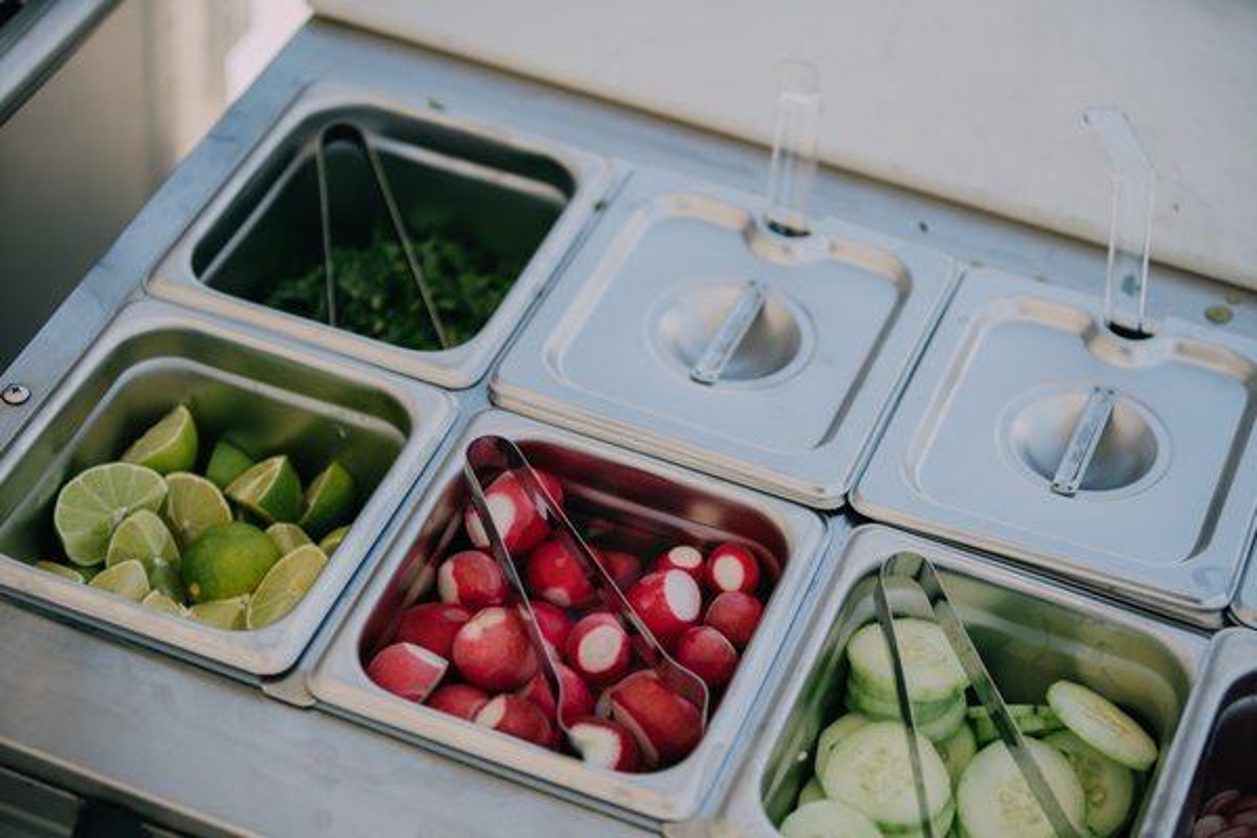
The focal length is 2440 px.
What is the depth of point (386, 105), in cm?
123.2
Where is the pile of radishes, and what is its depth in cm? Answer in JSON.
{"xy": [581, 635], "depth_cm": 101.9}
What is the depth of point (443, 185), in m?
1.239
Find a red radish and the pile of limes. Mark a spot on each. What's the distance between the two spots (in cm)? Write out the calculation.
Red radish: pixel (512, 514), depth ≈ 105.1 cm
Pile of limes: pixel (200, 526), depth ≈ 108.8 cm
Offset across the image ≈ 14.1 cm
Depth offset = 108.8 - 105.1 = 3.7 cm
Straight-line distance = √(offset across the image² + depth offset²) = √(14.1² + 3.7²) = 14.6 cm
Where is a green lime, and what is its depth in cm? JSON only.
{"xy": [103, 505], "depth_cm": 106.8}
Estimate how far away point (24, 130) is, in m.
1.239
